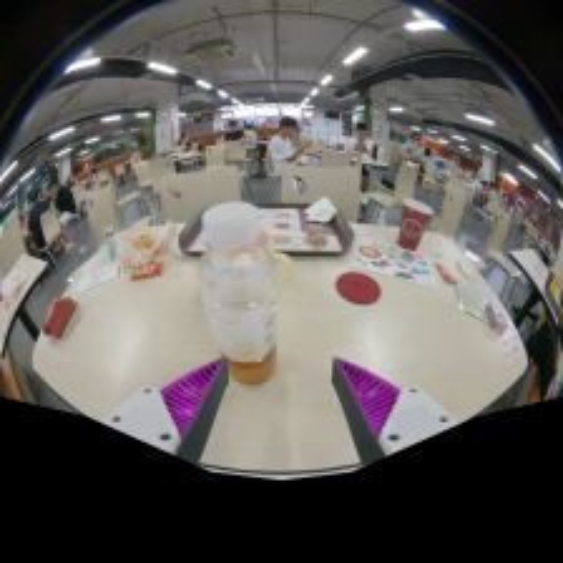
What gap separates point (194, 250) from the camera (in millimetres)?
490

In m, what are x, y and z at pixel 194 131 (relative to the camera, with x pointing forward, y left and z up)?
(5.781, 2.983, 5.096)

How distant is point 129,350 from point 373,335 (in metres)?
0.384

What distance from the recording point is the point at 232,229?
13.7 centimetres

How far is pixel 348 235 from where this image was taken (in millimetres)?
512

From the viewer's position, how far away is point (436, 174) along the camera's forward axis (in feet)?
12.590

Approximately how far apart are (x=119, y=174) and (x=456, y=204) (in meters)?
8.054

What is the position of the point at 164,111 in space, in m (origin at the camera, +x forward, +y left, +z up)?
(4.604, 3.791, 5.459)

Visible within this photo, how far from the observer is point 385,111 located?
183.55 inches

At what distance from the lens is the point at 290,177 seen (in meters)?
0.786

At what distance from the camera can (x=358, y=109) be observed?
18.091ft

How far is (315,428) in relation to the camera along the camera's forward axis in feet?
0.674

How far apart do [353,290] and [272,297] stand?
0.826ft

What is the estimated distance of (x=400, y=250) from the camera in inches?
20.23

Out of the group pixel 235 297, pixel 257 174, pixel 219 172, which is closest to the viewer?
pixel 235 297

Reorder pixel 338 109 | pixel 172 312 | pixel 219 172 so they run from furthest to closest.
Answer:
pixel 338 109 > pixel 219 172 > pixel 172 312

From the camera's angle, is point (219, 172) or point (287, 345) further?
point (219, 172)

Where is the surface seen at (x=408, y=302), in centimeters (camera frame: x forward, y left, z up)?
(36.4, -23.9, -4.2)

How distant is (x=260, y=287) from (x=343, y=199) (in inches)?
32.75

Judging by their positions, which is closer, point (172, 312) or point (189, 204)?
point (172, 312)

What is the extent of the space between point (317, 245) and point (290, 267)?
18.1 cm

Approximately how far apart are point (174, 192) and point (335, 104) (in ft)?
25.437

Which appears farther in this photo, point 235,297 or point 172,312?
point 172,312
